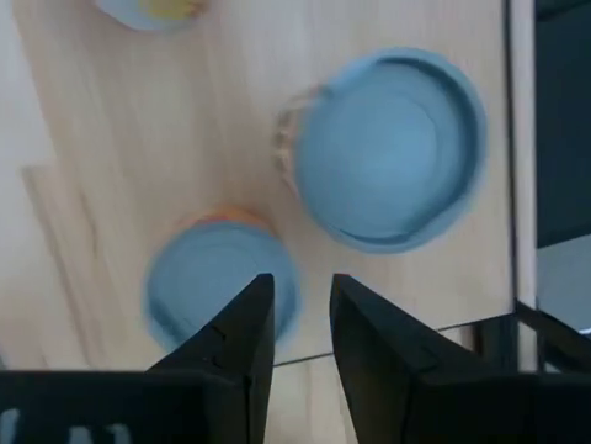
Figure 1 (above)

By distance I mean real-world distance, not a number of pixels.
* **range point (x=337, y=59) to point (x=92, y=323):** 0.20 m.
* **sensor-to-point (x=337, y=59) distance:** 0.20 m.
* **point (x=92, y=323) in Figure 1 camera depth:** 0.23 m.
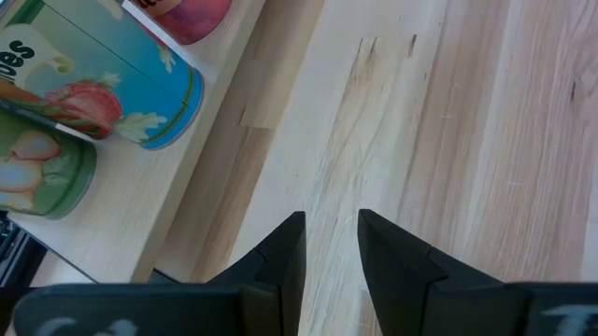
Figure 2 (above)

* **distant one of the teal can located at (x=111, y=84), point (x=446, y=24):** Point (x=446, y=24).
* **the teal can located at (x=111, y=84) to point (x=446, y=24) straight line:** 0.20 m.
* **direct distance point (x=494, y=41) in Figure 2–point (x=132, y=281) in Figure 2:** 0.25 m.
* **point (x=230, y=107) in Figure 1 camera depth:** 0.20 m.
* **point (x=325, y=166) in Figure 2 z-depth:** 0.19 m.
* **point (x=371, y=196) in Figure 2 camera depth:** 0.17 m.
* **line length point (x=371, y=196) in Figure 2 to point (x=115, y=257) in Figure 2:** 0.16 m.
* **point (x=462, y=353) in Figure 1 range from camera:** 0.07 m.
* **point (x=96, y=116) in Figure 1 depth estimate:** 0.20 m.
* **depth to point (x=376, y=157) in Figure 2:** 0.18 m.
